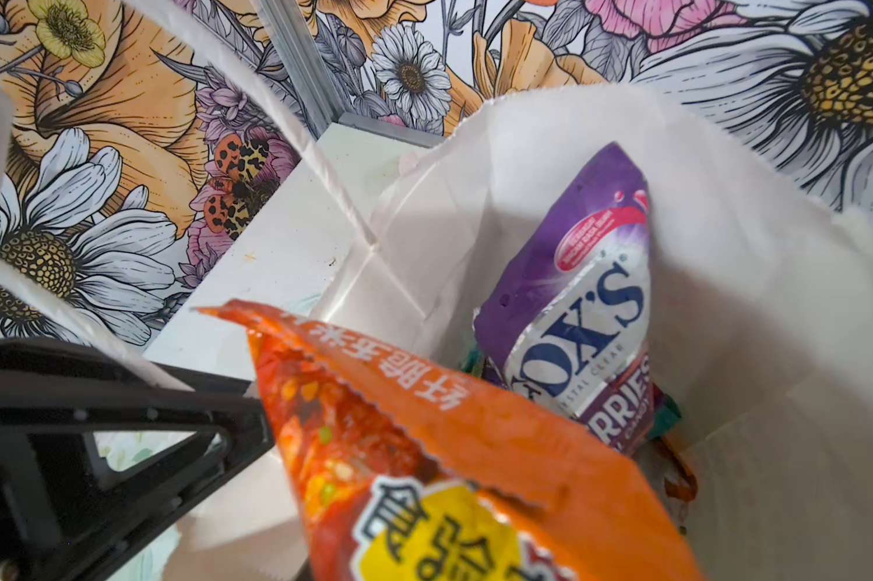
How far up or down in the gripper frame must the TCP shift to be aligned with the purple packet at 561,322 (centimeters)? Use a full sentence. The up/down move of the end effector in its own frame that lines it up with the purple packet at 561,322 is 2.8 cm up.
State the distance between the gripper fingertips and the orange chip packet at 503,555. Measure in centimeters. Use a full sentence. Right now, the orange chip packet at 503,555 is 4.2 cm from the gripper tips.
Suppose you drive the end effector forward by 4.3 cm. Would you still come up short of the purple packet at 561,322? Answer yes or no. yes
Looking down from my wrist, is the purple packet at 561,322 off to my left? Answer yes or no. no
